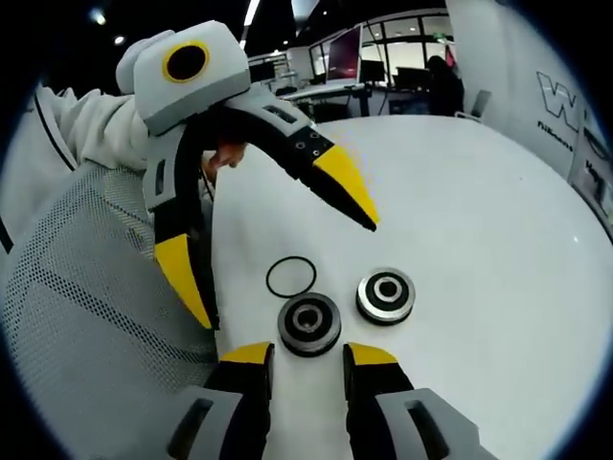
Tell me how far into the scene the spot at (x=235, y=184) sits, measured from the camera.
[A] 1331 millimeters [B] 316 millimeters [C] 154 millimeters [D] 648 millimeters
[B]

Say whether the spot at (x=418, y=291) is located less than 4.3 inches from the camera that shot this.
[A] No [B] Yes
[A]

